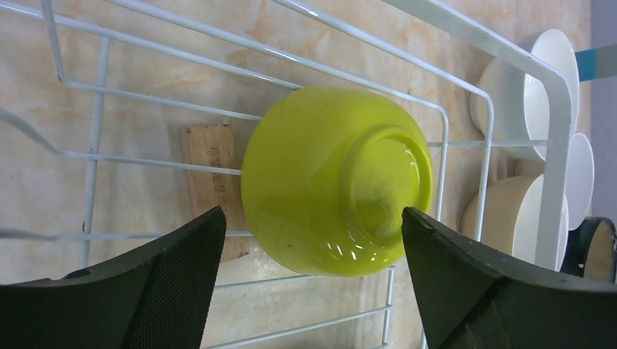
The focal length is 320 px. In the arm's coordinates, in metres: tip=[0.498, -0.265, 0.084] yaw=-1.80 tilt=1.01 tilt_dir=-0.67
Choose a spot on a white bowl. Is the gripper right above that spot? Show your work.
White bowl: pixel (515, 89)
Going straight down, the gripper lands at: (313, 215)
Gap right in the image ≈ 0.194 m
Gap up in the image ≈ 0.089 m
Image right, in the arm's axes = (cos(yaw), sin(yaw)) = (cos(-1.80), sin(-1.80)) = (-0.227, -0.974)
Image up, in the arm's axes = (-sin(yaw), cos(yaw)) = (0.974, -0.227)
Move = gap right · image right + gap up · image up = 0.194 · (-0.227, -0.974) + 0.089 · (0.974, -0.227) = (0.043, -0.209) m
New position = tip + move = (0.498, -0.265) + (0.043, -0.209) = (0.541, -0.474) m
Length of the move = √(0.043² + (-0.209)²) = 0.213 m
Lined up (within 0.02 m)? 0.213 ≥ 0.02, so no
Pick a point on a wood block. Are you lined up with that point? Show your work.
Wood block: pixel (207, 141)
Going straight down, the gripper lands at: (313, 215)
Gap right in the image ≈ -0.038 m
Gap up in the image ≈ 0.037 m
Image right, in the arm's axes = (cos(yaw), sin(yaw)) = (cos(-1.80), sin(-1.80)) = (-0.227, -0.974)
Image up, in the arm's axes = (-sin(yaw), cos(yaw)) = (0.974, -0.227)
Move = gap right · image right + gap up · image up = -0.038 · (-0.227, -0.974) + 0.037 · (0.974, -0.227) = (0.045, 0.029) m
New position = tip + move = (0.498, -0.265) + (0.045, 0.029) = (0.543, -0.236) m
Length of the move = √(0.045² + 0.029²) = 0.054 m
Lined up (within 0.02 m)? 0.054 ≥ 0.02, so no
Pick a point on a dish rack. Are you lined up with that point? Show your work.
Dish rack: pixel (444, 17)
Going straight down, the gripper lands at: (313, 215)
Gap right in the image ≈ 0.033 m
Gap up in the image ≈ 0.084 m
Image right, in the arm's axes = (cos(yaw), sin(yaw)) = (cos(-1.80), sin(-1.80)) = (-0.227, -0.974)
Image up, in the arm's axes = (-sin(yaw), cos(yaw)) = (0.974, -0.227)
Move = gap right · image right + gap up · image up = 0.033 · (-0.227, -0.974) + 0.084 · (0.974, -0.227) = (0.074, -0.051) m
New position = tip + move = (0.498, -0.265) + (0.074, -0.051) = (0.572, -0.316) m
Length of the move = √(0.074² + (-0.051)²) = 0.090 m
Lined up (within 0.02 m)? 0.090 ≥ 0.02, so no
